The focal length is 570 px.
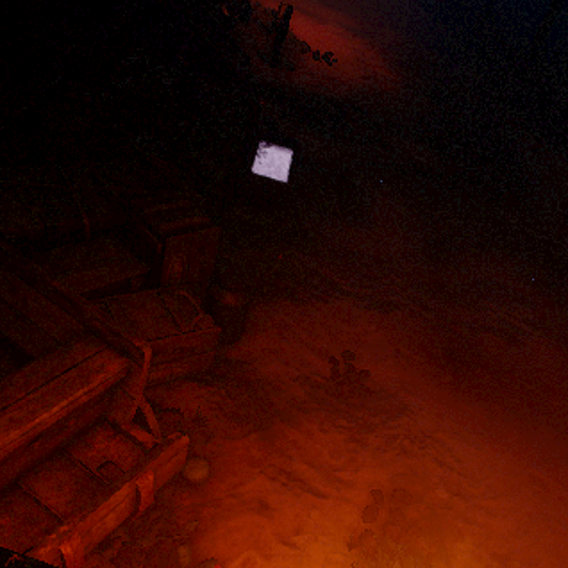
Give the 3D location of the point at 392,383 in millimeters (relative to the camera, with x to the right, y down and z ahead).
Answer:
(1210, 1112, 6126)

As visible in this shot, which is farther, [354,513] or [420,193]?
[420,193]

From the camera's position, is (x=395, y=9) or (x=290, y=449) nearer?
(x=290, y=449)

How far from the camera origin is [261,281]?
6865mm

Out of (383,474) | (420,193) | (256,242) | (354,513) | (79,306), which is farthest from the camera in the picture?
(420,193)

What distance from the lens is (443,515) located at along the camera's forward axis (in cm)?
490

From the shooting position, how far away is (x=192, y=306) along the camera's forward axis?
17.9 feet

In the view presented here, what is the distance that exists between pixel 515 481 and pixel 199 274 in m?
3.82

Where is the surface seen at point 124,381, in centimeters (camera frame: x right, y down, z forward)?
(-98, 63, 368)

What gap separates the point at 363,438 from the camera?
5.44 m

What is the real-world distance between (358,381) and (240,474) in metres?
1.74

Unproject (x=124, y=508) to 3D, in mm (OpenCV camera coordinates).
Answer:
(-807, 1167, 2966)

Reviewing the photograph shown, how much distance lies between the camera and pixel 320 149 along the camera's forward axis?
403 inches

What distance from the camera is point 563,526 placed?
512 centimetres

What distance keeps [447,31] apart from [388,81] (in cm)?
794

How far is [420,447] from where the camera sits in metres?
5.49

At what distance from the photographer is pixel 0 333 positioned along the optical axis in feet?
13.5

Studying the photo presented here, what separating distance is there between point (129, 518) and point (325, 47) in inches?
543

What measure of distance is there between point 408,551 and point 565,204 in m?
9.17

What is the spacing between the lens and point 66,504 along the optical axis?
3.33 meters

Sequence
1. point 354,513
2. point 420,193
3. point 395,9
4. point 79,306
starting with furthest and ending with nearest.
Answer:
point 395,9
point 420,193
point 354,513
point 79,306

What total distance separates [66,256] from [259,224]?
299 cm

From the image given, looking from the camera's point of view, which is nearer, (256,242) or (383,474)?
(383,474)
